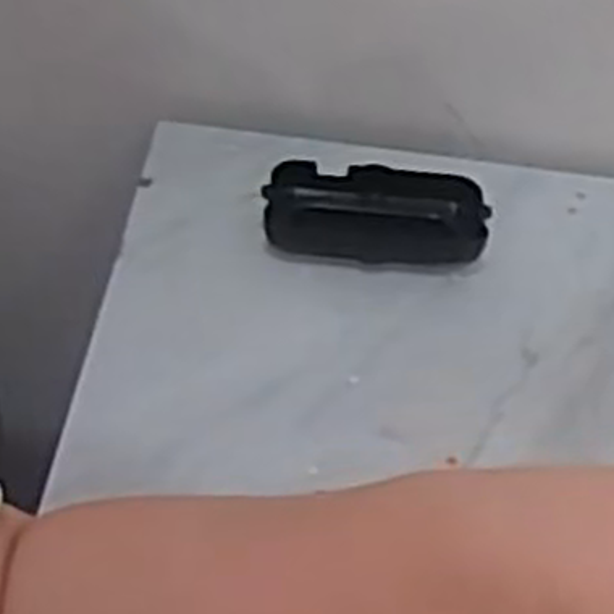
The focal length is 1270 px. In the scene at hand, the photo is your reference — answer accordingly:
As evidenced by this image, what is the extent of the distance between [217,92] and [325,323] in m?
0.170

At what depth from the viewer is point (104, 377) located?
1.908 ft

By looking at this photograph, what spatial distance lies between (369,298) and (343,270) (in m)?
0.021

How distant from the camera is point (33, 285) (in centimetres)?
80.3

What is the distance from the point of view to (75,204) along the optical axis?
772 mm

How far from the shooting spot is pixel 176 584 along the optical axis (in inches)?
13.90

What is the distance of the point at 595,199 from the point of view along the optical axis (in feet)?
2.259

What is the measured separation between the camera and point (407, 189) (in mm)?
656

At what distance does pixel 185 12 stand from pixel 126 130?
9.0cm

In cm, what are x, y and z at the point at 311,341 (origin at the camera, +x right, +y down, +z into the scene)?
(0.2, 1.6, 60.7)

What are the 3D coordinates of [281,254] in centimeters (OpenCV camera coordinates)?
(-1.2, -2.7, 64.0)

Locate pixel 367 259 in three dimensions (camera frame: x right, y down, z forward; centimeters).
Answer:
(3.1, -2.4, 64.0)

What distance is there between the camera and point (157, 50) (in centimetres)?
69.5

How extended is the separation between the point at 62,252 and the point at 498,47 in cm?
30.2

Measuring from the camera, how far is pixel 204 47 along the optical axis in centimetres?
68.9

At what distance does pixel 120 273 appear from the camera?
62.7cm
